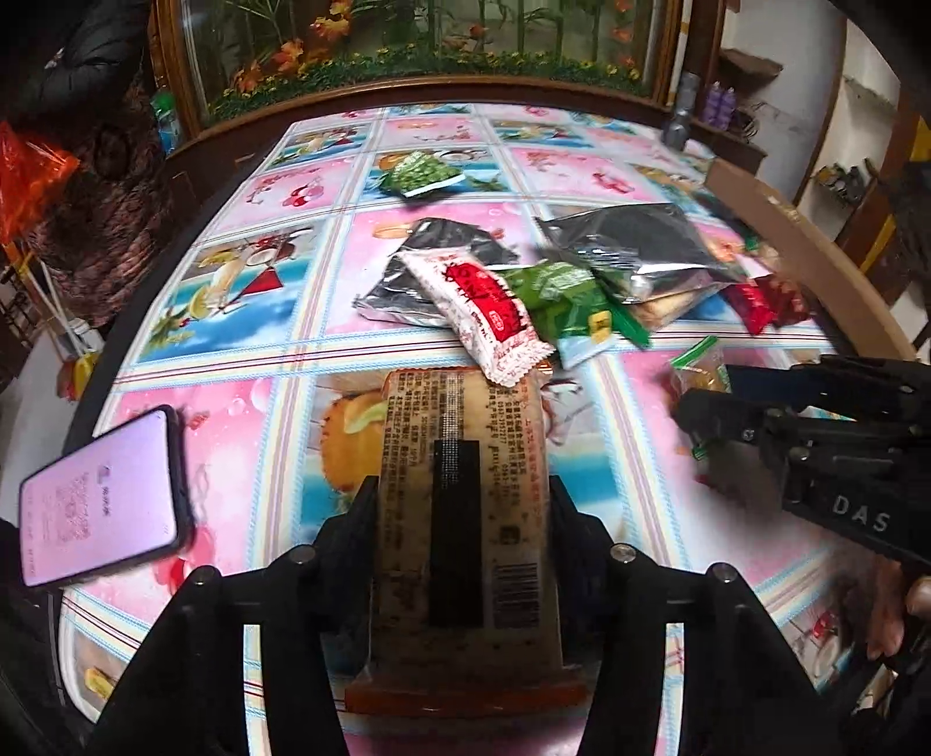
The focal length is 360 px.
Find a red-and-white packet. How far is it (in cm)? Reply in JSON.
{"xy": [483, 309], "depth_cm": 13.2}
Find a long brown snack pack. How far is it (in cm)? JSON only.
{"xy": [460, 483], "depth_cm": 10.8}
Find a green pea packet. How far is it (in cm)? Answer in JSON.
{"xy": [422, 175], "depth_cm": 22.9}
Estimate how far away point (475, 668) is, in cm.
7.4
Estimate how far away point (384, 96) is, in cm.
85.8
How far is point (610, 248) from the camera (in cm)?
15.3
